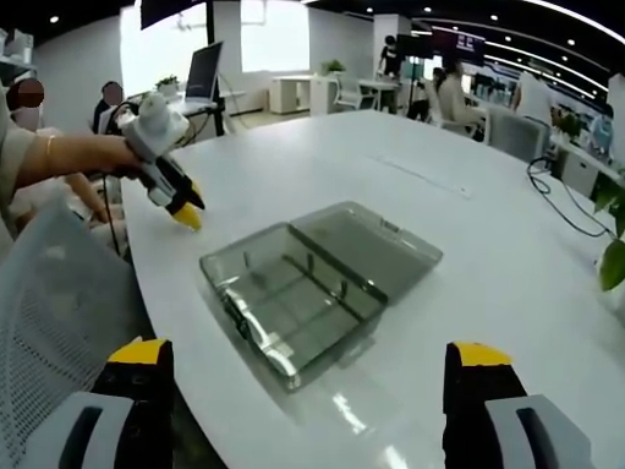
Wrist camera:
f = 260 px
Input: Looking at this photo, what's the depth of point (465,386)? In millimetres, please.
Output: Estimated at 71mm.
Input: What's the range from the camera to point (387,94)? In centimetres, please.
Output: Somewhere near 351.3cm.
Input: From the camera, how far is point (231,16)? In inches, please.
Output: 133.9in.
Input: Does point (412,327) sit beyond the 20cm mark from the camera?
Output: Yes
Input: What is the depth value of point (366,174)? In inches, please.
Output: Roughly 21.1in.
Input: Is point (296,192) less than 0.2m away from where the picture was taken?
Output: No
